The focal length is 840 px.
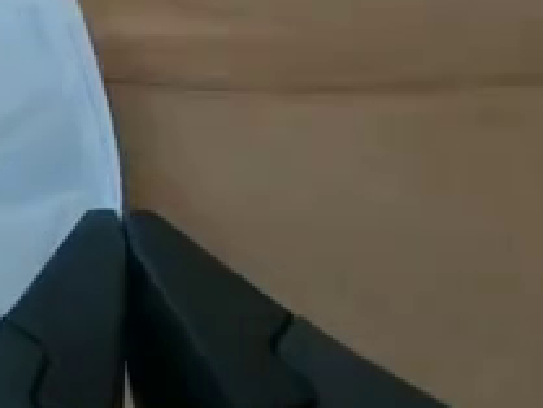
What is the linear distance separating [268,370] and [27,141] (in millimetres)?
70

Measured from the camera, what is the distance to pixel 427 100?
0.108m

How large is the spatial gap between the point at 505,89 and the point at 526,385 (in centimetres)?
3.4

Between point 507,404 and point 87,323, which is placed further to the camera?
point 507,404

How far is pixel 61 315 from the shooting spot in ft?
0.245

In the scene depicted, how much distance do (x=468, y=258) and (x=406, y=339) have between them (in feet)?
0.041

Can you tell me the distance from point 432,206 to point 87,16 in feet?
0.176

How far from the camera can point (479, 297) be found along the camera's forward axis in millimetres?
108

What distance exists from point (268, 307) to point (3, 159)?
0.206ft

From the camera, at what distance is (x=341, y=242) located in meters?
0.113

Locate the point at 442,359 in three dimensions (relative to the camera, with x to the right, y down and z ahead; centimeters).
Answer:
(1.9, 1.8, 11.0)

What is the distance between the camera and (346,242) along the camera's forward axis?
112 millimetres

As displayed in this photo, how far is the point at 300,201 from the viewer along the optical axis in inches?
4.47

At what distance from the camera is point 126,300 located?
0.084 m

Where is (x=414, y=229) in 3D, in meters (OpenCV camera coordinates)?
(0.016, 0.003, 0.110)

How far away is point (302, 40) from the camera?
0.366 ft

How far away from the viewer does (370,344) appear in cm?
11.3

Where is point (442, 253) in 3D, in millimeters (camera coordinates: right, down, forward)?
(19, 6, 109)

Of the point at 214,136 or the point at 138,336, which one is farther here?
the point at 214,136
